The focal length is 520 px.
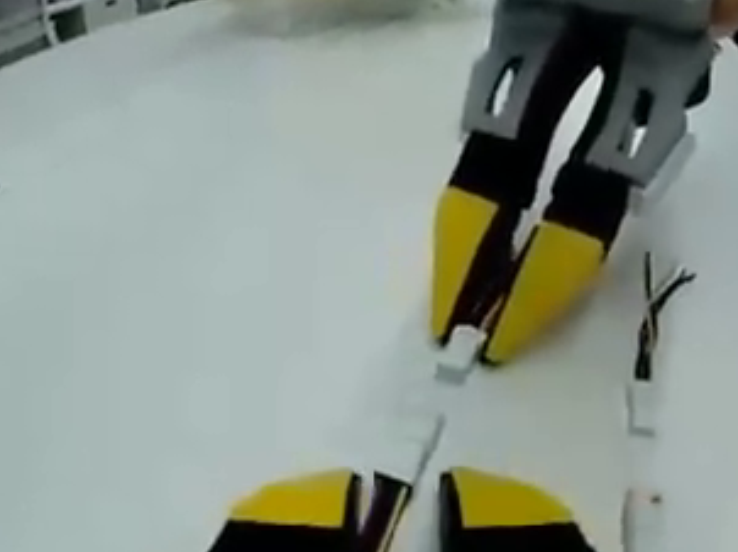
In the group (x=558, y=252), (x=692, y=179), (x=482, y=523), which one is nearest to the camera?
(x=482, y=523)

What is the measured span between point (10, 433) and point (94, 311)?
0.066 metres

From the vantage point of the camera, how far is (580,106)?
13.93 inches

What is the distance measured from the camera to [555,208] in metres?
0.150

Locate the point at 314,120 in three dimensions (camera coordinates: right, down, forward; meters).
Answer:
(-0.039, -0.107, 0.344)

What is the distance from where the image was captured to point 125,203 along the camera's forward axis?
26.1 cm

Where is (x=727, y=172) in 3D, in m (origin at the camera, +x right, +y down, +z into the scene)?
(0.229, -0.062, 0.265)

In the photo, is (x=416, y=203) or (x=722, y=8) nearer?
(x=722, y=8)

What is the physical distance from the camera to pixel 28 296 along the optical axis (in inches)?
7.76

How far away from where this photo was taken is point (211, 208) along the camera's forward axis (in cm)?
25.0

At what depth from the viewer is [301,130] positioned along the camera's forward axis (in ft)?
1.078

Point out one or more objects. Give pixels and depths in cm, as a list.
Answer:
- plug [460,350]: 16.0 cm
- socket connector [409,440]: 13.8 cm

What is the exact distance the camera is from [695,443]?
126 millimetres

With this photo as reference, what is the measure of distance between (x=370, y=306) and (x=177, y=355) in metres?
0.072

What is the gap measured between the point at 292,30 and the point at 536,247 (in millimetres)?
587

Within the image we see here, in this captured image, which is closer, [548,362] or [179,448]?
[179,448]

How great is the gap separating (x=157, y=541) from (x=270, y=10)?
68.5cm

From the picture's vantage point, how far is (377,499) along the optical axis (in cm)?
12.3
